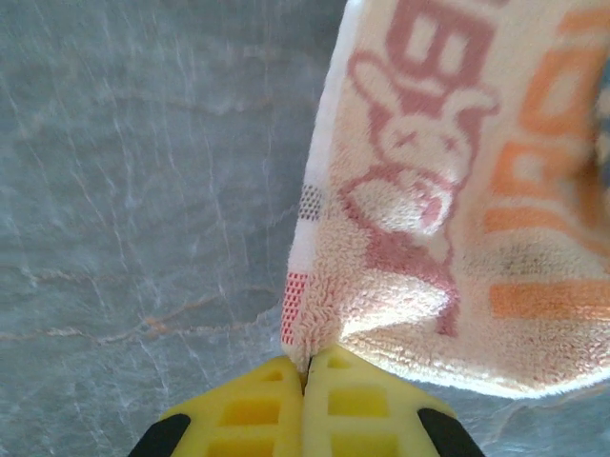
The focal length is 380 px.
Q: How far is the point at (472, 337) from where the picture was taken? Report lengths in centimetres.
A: About 12.0 cm from the camera.
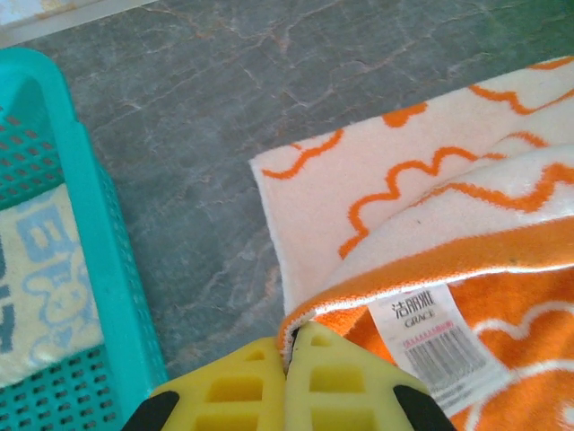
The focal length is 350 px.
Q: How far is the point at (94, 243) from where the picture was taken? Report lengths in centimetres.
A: About 16.5 cm from the camera.
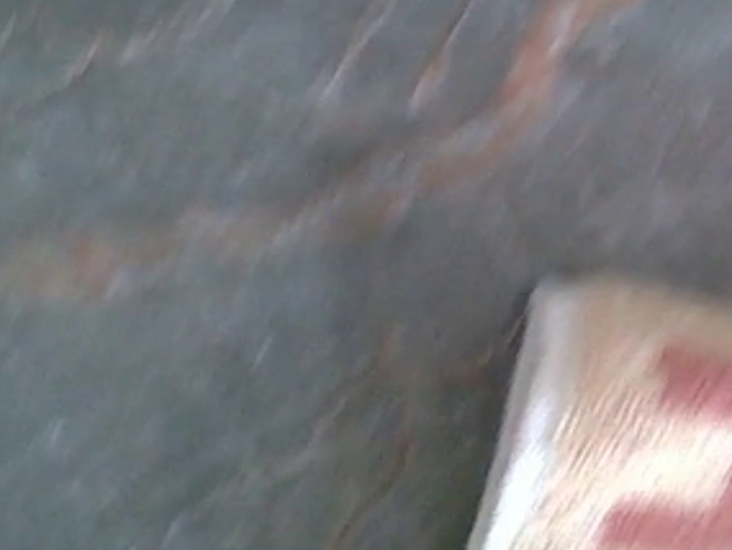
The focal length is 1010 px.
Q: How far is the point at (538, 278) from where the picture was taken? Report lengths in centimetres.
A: About 15.6 cm from the camera.
